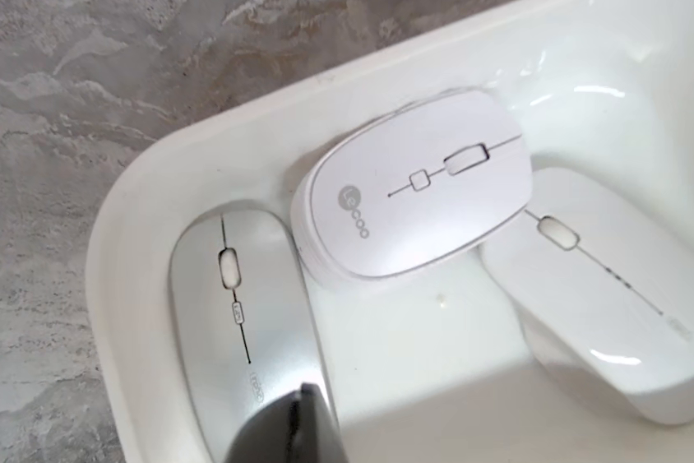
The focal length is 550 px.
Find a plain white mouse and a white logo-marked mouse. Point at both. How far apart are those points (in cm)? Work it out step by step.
Plain white mouse: at (634, 318), depth ≈ 20.2 cm
White logo-marked mouse: at (426, 178), depth ≈ 20.8 cm
Offset across the image ≈ 9.0 cm
Depth offset = 20.8 - 20.2 = 0.6 cm
Distance = √(offset across the image² + depth offset²) = √(9.0² + 0.6²) = 9.0 cm
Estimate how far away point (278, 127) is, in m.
0.199
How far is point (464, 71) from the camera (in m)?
0.201
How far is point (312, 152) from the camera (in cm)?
22.3
